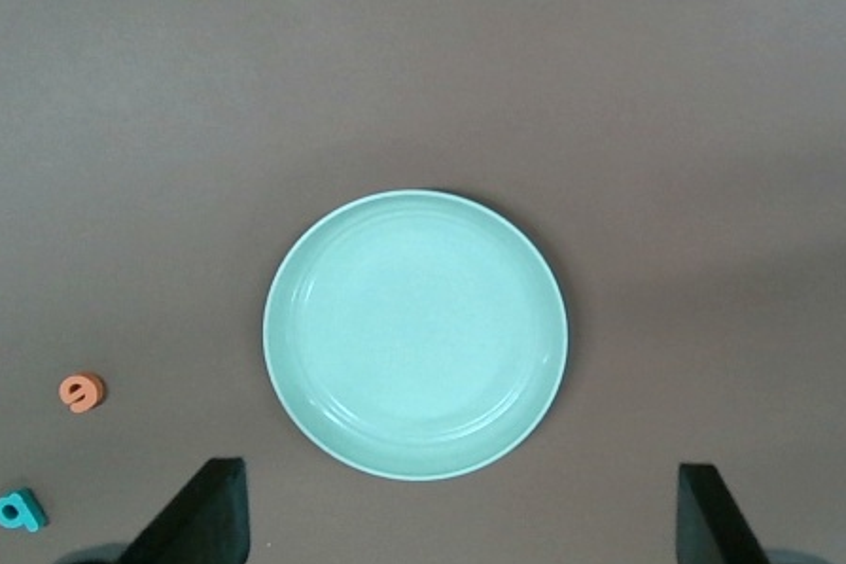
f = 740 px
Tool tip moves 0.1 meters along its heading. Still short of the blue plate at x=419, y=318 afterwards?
Yes
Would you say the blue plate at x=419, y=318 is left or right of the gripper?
Easy: left.
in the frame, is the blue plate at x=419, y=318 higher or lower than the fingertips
The blue plate at x=419, y=318 is higher in the frame.
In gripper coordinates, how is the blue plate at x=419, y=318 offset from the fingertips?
The gripper should go 0.052 meters left, 0.050 meters down and 0.328 meters forward.
